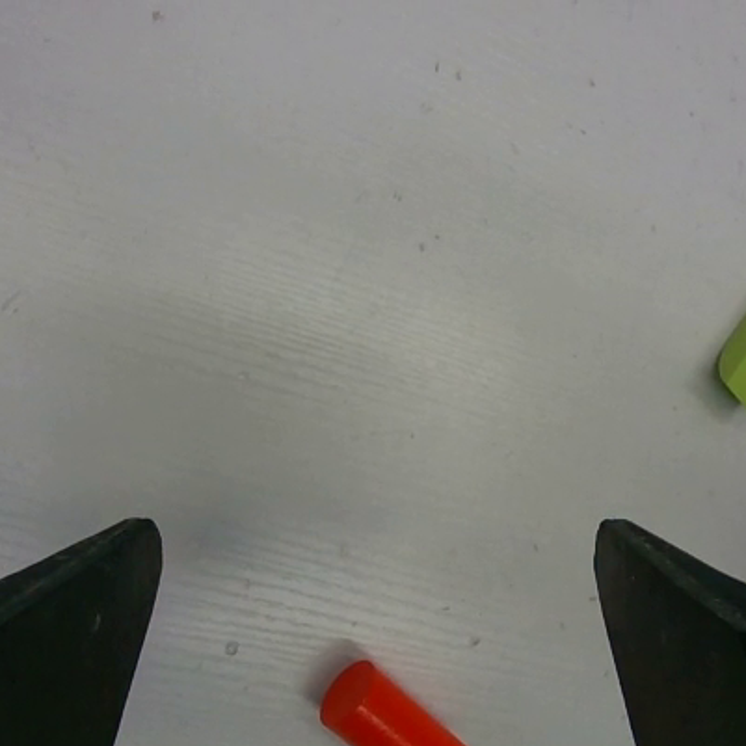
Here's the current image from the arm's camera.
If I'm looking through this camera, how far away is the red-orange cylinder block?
approximately 22.3cm
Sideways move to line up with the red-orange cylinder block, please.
left 0.5cm
